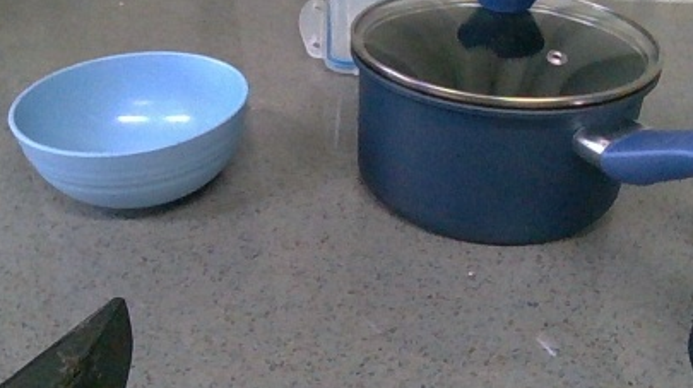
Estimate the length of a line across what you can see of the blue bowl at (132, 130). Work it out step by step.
Actual size ≈ 12.3 cm
Edges: (12, 129), (242, 129)
Size in pixels = 242 - 12 = 230 px
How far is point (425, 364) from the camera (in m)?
0.296
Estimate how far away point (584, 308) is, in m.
0.327
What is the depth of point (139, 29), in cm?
65.3
